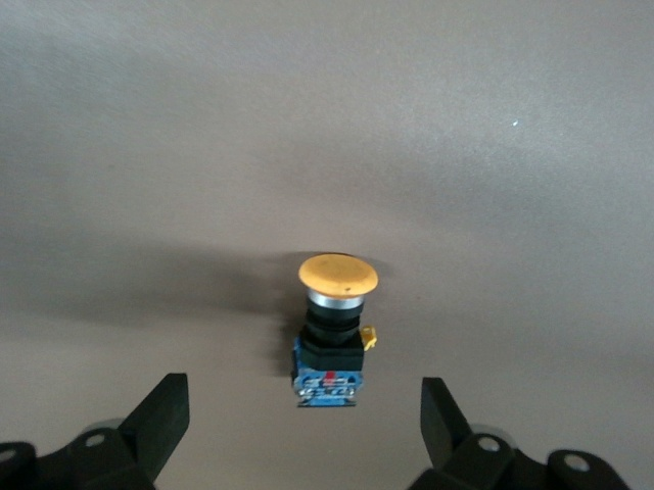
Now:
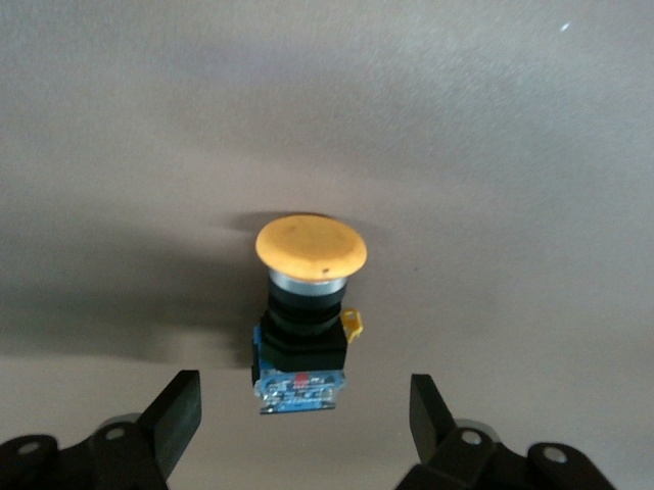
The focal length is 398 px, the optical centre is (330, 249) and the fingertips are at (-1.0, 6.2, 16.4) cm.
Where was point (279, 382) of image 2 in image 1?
[313, 379]
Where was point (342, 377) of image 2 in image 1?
[361, 378]
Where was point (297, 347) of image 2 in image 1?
[327, 350]
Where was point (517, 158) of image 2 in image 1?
[492, 213]
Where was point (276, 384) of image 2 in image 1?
[310, 380]
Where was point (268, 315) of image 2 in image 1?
[305, 327]
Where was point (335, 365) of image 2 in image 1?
[356, 367]
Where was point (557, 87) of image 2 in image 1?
[516, 162]
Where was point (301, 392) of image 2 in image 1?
[330, 389]
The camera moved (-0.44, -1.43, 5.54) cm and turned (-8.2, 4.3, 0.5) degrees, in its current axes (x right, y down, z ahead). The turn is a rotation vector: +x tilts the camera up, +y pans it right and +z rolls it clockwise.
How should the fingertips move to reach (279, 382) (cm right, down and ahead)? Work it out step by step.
Match in image 1: (313, 379)
Lens distortion: small
Corrected for the turn = (313, 379) rotated by (8.2, -4.3, -0.5) degrees = (285, 319)
Disparity in y = 319 - 382 = -63 px
Pixels from centre = 319 - 249 = 70 px
Depth = (focal length · move down - pixels from centre · move ahead) / disparity = (398 · (-1.43) - 70 · 5.54) / (-63) = (-569.14 - 387.8) / (-63) = -956.94 / (-63) = 15.2 cm
Right of the camera = (x - centre x) · depth / focal length = (279 - 330) · 15.2 / 398 = -1.9 cm
Down from the camera = (y - centre y) · depth / focal length = (382 - 249) · 15.2 / 398 = 5.1 cm
From the fingertips = (right, down, depth) - fingertips = (-1.9, 5.1, 15.2) - (-1.0, 6.2, 16.4) = (-0.9, -1.1, -1.2) cm
Between the fingers? maybe
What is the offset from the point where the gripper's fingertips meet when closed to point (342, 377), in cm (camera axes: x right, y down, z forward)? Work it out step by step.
Match in image 1: (361, 378)
Lens distortion: small
Corrected for the turn = (361, 378) rotated by (8.2, -4.3, -0.5) degrees = (331, 317)
Disparity in y = 317 - 377 = -60 px
Pixels from centre = 317 - 249 = 68 px
Depth = (focal length · move down - pixels from centre · move ahead) / disparity = (398 · (-1.43) - 68 · 5.54) / (-60) = (-569.14 - 376.72) / (-60) = -945.86 / (-60) = 15.8 cm
Right of the camera = (x - centre x) · depth / focal length = (342 - 330) · 15.8 / 398 = 0.5 cm
Down from the camera = (y - centre y) · depth / focal length = (377 - 249) · 15.8 / 398 = 5.1 cm
From the fingertips = (right, down, depth) - fingertips = (0.5, 5.1, 15.8) - (-1.0, 6.2, 16.4) = (1.5, -1.1, -0.6) cm
Between the fingers? maybe
